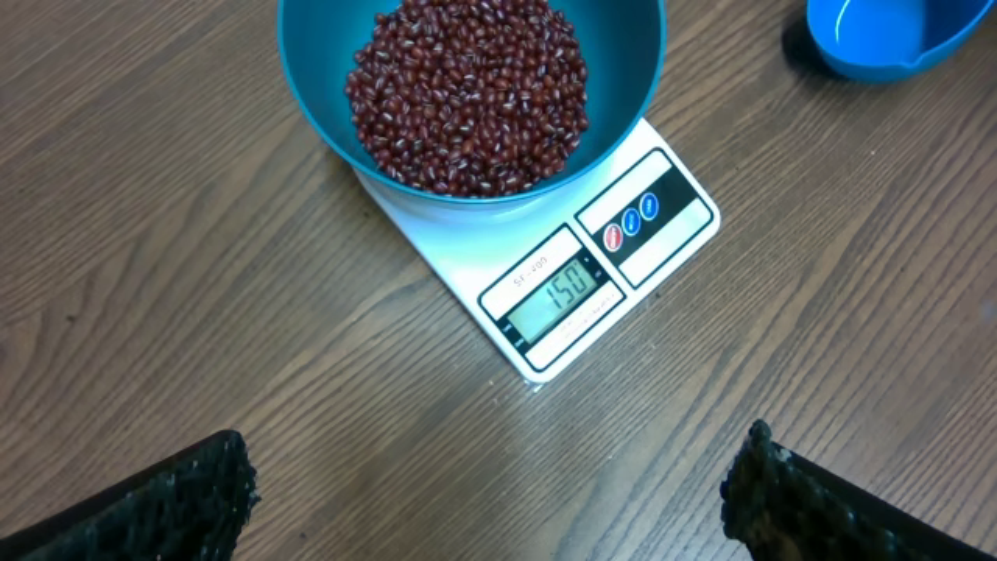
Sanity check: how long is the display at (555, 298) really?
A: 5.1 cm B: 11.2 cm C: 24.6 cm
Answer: A
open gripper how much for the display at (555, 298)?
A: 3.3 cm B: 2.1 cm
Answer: B
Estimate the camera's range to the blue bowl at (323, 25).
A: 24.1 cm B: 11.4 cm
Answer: A
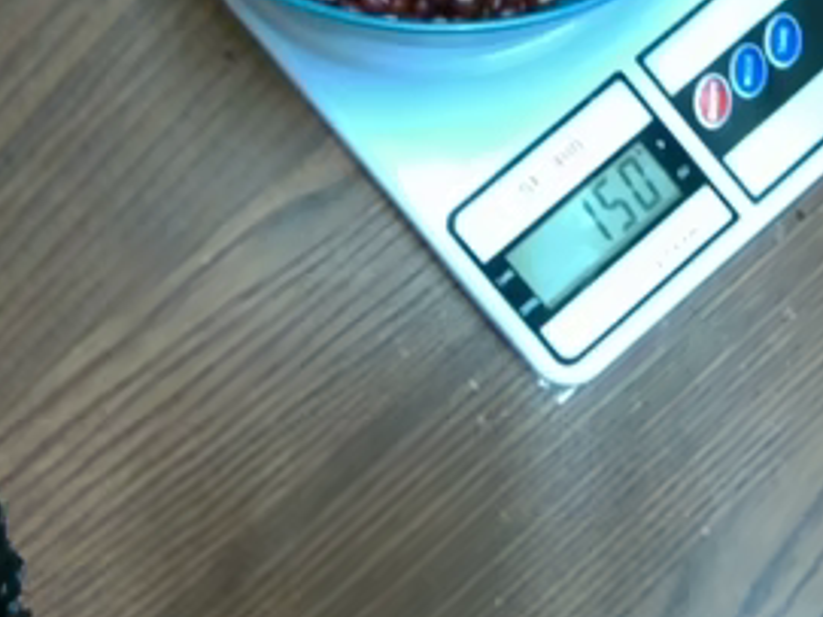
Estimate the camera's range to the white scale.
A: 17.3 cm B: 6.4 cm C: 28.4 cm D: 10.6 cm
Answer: C
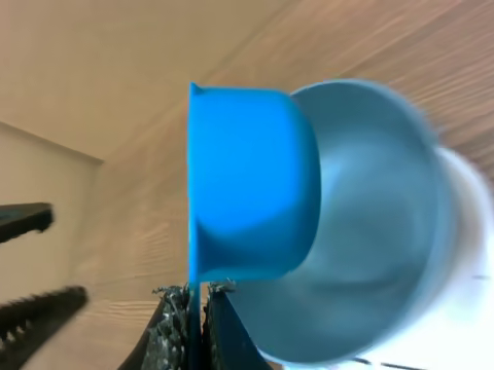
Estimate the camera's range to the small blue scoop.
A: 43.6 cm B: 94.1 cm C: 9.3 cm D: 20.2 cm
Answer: C
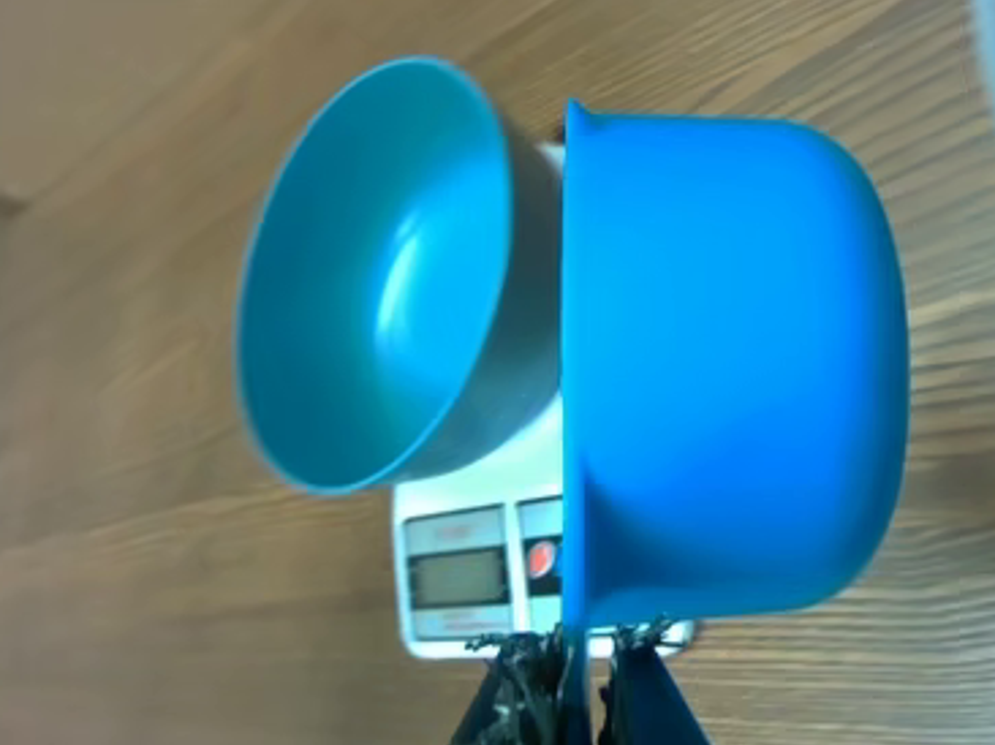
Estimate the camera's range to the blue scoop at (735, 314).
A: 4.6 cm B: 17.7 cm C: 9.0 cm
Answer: C
